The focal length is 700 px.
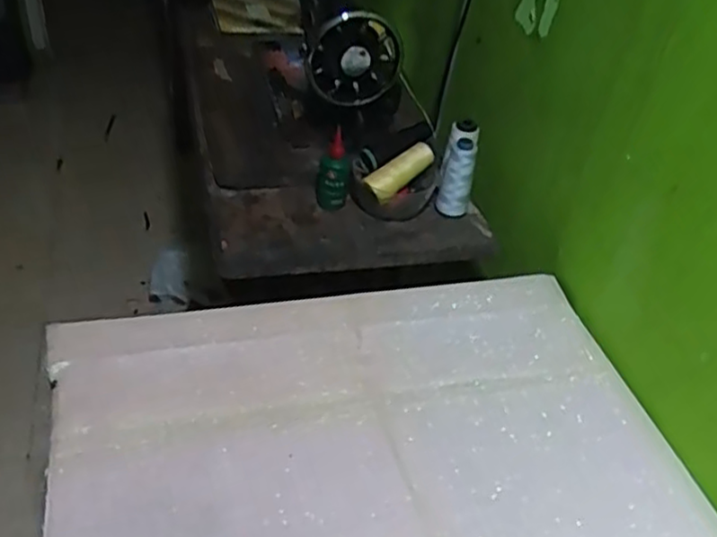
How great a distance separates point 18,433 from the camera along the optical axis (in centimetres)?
162.2

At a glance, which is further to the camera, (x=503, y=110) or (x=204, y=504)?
(x=503, y=110)

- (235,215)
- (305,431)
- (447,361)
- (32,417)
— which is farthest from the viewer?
(32,417)

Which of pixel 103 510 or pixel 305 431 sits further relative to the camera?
pixel 305 431

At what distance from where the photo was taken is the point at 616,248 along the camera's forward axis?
2.730ft

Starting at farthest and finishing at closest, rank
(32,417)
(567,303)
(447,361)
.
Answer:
(32,417), (567,303), (447,361)

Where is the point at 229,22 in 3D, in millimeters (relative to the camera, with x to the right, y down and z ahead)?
(-279, -532, 1517)

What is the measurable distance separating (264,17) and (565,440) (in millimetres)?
1204

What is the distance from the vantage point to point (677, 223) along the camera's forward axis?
72.5 cm

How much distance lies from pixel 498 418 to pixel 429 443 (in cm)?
8.3

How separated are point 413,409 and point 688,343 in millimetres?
288

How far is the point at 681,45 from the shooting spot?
69.5 cm

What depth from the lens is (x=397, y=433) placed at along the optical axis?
716mm

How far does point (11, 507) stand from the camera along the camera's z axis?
4.721 feet

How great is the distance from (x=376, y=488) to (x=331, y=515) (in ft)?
0.184

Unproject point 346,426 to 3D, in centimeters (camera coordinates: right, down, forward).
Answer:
(-1.2, 16.1, 71.5)

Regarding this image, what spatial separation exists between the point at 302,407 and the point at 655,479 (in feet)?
1.188

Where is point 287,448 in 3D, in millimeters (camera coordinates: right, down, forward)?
(-69, 176, 686)

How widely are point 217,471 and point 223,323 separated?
0.193 metres

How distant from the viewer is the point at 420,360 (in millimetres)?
791

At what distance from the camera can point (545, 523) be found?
664 millimetres

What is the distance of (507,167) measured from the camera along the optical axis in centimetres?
105.1

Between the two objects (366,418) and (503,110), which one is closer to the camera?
(366,418)
